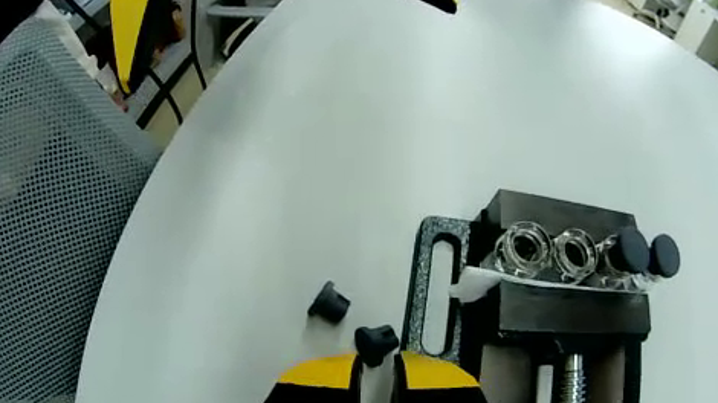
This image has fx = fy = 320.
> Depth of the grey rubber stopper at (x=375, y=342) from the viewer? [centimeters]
12.6 cm.
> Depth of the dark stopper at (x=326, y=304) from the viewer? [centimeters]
13.3 cm.
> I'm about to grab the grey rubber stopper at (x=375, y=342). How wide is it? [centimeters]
1.8 cm.
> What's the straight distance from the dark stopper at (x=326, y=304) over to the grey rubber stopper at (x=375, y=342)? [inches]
1.0 in.
